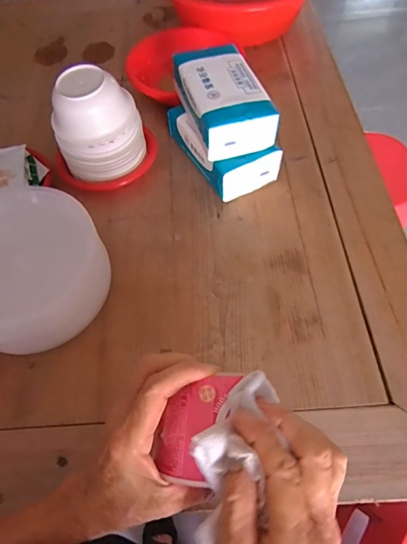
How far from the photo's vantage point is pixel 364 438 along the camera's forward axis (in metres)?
0.379

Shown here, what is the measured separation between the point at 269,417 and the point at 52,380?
0.272 metres

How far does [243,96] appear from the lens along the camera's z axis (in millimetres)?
483

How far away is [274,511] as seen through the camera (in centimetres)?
21.5

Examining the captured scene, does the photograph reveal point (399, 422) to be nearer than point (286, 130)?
Yes

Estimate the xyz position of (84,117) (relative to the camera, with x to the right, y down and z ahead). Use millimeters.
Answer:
(-147, -191, 490)

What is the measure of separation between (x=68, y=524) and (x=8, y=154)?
0.477m

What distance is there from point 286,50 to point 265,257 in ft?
1.500

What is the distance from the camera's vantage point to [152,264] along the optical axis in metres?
0.495

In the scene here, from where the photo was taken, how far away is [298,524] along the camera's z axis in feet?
0.682

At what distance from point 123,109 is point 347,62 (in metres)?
1.888

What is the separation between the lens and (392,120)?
182.9 centimetres

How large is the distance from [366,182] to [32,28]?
72.8 cm

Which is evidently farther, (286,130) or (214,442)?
(286,130)

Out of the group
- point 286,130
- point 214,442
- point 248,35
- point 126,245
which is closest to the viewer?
point 214,442

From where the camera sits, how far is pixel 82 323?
0.438 m

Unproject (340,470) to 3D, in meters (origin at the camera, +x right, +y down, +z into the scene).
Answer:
(0.086, 0.124, 0.247)

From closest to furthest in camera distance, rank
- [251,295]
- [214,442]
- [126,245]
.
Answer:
[214,442]
[251,295]
[126,245]

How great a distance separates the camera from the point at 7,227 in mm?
442

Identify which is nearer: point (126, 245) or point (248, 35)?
point (126, 245)

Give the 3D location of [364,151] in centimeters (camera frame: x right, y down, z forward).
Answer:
(23.7, -17.7, 58.1)

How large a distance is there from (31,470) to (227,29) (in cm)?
72.6

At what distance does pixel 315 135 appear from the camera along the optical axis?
1.985ft
